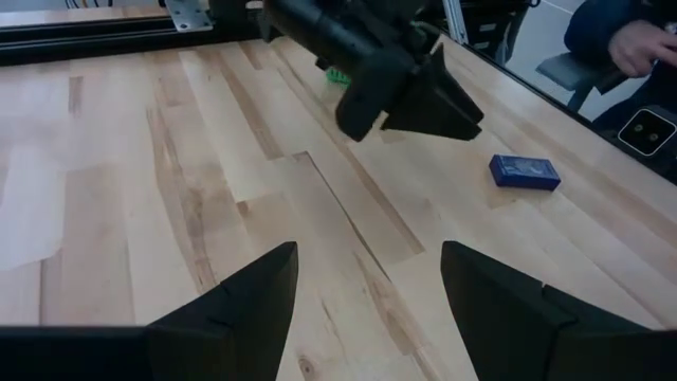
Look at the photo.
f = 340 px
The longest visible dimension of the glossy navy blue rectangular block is 65 mm.
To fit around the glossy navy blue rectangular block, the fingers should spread 34 mm.
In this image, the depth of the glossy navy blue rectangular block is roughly 344 mm.
